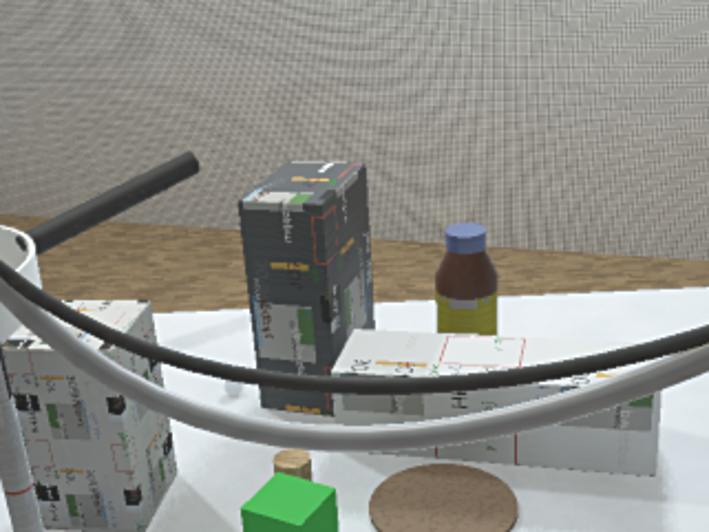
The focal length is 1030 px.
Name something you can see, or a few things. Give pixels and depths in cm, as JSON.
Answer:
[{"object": "bottle", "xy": [467, 283], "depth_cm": 76.6}, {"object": "box", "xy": [308, 272], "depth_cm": 71.7}]

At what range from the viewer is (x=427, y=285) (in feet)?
9.690

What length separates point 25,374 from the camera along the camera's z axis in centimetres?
60.1

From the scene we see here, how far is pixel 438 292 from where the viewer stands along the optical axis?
78.4 cm

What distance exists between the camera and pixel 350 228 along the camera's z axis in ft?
2.466

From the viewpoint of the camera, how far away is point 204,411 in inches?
16.99

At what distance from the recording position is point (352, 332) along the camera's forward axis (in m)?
0.746

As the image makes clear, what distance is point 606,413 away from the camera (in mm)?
656
